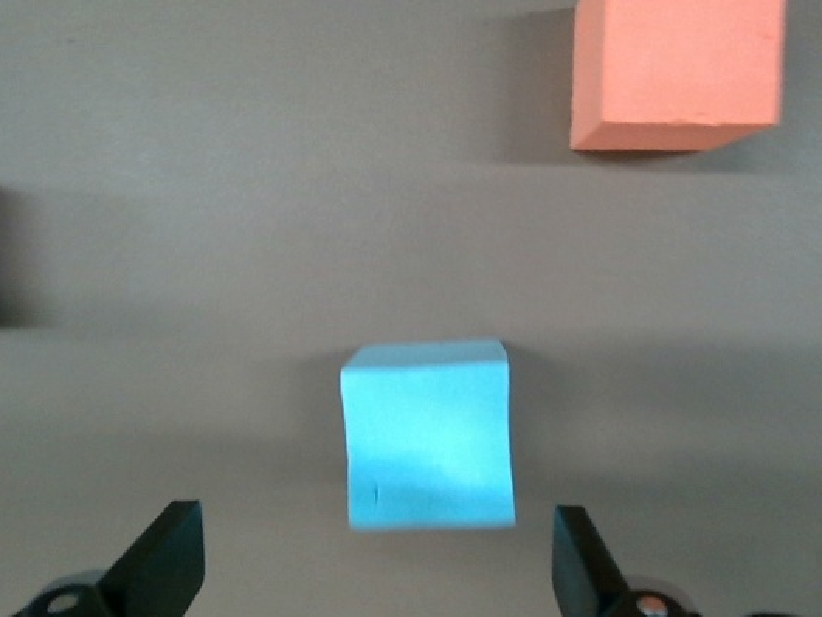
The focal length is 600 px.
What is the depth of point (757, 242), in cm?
26.5
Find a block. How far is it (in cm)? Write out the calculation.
Location: (678, 19)
Endpoints: (574, 42), (784, 42)
Apparent size = 784 - 574 = 210 px
True size ≈ 7.7 cm
Distance from the camera = focal length × true size / apparent size = 600 × 7.7 / 210 = 22.0 cm
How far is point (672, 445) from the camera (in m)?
0.28
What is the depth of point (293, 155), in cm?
27.5
